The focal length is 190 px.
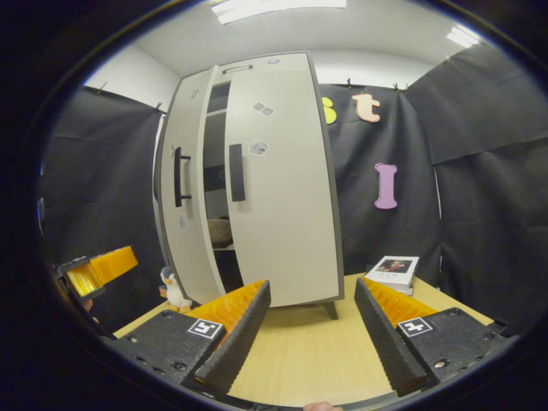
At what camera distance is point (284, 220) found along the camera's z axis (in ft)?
1.248

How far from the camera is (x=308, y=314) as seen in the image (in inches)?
18.01

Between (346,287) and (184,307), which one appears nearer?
(184,307)

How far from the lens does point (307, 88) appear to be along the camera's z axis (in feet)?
1.235

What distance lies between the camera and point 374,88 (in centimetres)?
81.1

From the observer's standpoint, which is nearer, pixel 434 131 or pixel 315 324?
pixel 315 324

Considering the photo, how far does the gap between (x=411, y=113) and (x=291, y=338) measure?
132.8 cm

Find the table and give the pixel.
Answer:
(307,354)

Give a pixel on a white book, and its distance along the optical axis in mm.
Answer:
(395, 269), 467 mm

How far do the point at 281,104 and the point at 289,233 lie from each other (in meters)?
0.342

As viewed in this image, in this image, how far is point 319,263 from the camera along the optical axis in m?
0.381

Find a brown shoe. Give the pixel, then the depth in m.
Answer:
[220,231], 0.439 m

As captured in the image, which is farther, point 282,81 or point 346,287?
point 346,287

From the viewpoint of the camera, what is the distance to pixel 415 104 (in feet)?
2.247

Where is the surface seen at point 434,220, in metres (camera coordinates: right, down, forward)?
(0.865, 0.086, 0.710)

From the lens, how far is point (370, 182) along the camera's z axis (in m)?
0.833

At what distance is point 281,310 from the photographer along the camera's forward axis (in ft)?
1.633

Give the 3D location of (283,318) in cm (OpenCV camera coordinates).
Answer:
(1.1, 38.0, 45.1)

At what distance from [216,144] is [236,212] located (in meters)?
0.480

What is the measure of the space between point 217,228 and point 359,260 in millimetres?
763
